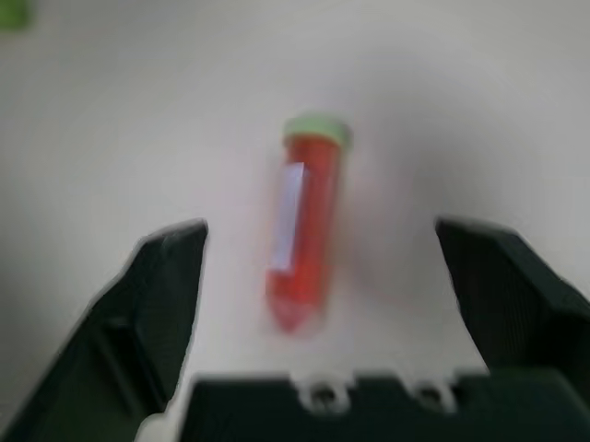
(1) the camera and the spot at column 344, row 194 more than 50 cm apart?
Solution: No
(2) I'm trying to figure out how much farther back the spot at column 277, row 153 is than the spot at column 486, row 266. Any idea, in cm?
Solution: 13.0
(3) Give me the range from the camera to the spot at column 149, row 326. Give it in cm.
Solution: 6.5
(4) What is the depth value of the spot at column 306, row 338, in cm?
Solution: 18.2
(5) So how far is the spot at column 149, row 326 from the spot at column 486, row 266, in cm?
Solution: 6.9
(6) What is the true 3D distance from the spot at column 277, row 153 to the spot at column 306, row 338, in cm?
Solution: 10.2
